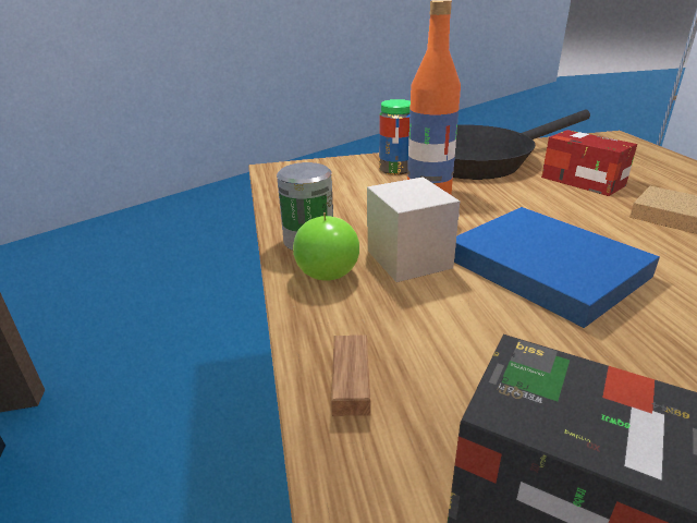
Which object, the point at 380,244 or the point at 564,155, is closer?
the point at 380,244

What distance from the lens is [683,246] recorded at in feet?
2.230

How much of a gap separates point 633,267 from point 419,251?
0.819ft

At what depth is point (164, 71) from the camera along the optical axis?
2.409 metres

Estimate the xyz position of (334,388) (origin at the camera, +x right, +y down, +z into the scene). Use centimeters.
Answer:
(-1.2, 11.2, 43.4)

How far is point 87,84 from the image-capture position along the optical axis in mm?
2203

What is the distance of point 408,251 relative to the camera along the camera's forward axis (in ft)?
1.975

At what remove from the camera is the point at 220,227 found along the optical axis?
230.1 cm

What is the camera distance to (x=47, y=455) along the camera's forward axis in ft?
3.976

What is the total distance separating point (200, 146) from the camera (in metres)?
2.678

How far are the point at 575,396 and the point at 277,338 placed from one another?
14.15 inches

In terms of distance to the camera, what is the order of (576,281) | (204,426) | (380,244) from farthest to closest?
(204,426) → (380,244) → (576,281)

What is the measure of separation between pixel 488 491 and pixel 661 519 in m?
0.066

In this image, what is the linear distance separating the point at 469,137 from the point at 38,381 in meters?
1.318

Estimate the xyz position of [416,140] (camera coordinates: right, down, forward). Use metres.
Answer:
(0.108, -0.192, 0.777)

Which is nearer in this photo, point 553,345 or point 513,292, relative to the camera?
point 553,345

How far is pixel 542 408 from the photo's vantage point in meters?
0.212

